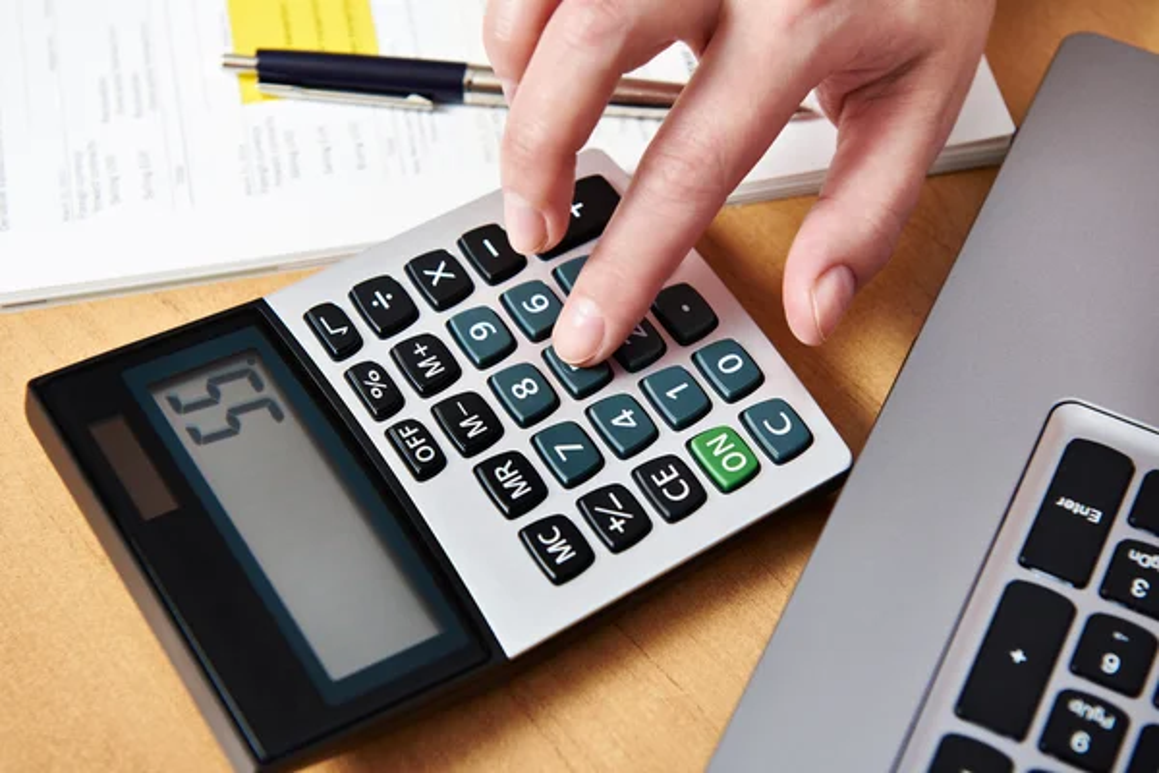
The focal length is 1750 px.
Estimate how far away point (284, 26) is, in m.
0.430
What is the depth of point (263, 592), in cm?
32.5
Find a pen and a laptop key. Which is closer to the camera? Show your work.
Pen: pixel (420, 84), depth ~ 41.3 cm
Laptop key: pixel (1017, 659), depth ~ 30.9 cm
Depths: 30.9 < 41.3
Closer to the camera: laptop key
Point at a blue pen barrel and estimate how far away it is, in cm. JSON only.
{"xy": [364, 74], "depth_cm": 41.3}
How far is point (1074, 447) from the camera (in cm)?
33.1
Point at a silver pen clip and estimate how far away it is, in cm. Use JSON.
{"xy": [346, 97], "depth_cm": 41.5}
